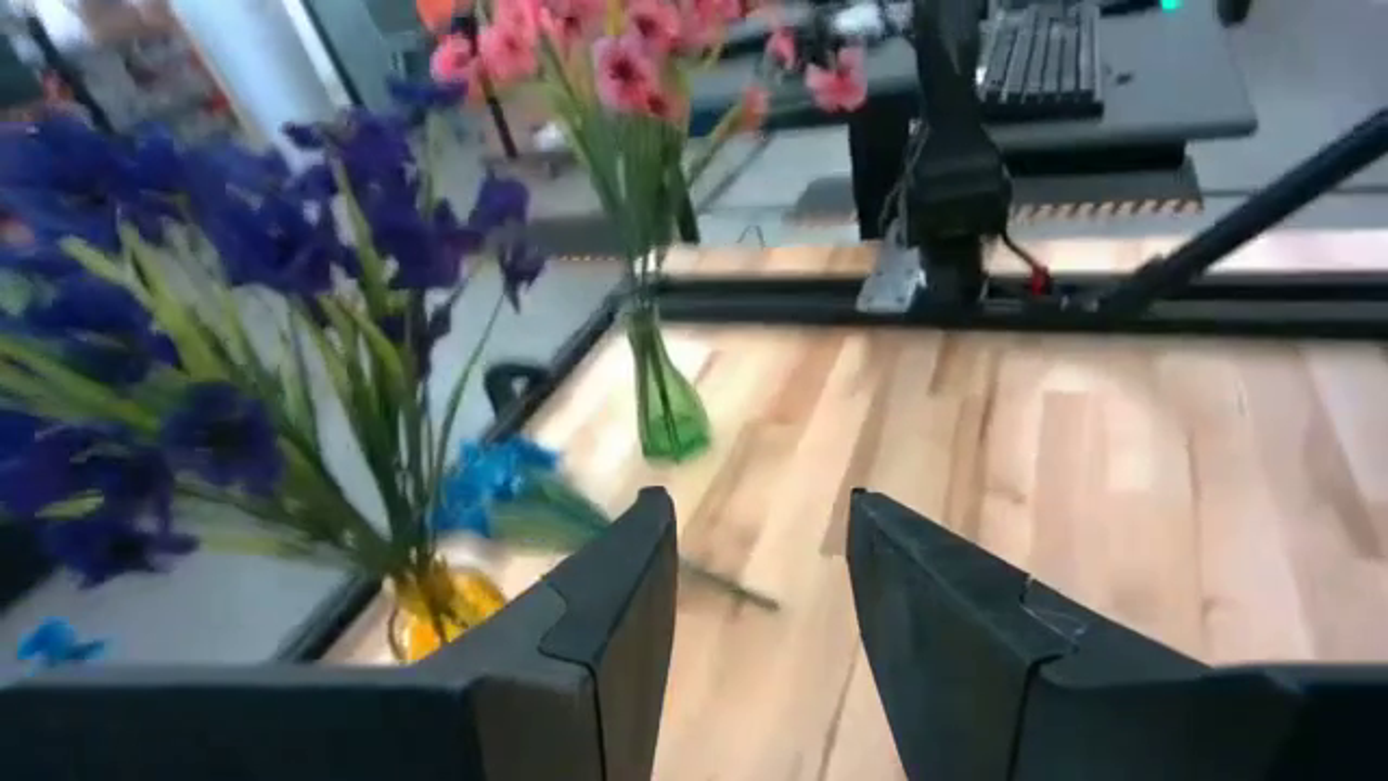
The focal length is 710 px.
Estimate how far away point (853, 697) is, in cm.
39.2
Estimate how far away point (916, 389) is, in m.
0.593
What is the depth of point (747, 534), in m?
0.507
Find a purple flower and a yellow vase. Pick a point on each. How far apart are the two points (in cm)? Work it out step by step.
Purple flower: at (220, 441), depth ≈ 21.7 cm
Yellow vase: at (465, 595), depth ≈ 38.5 cm
Difference across the image ≈ 9.8 cm
Depth difference = 38.5 − 21.7 = 16.8 cm
Distance = √(difference across the image² + depth difference²) = √(9.8² + 16.8²) = 19.4 cm
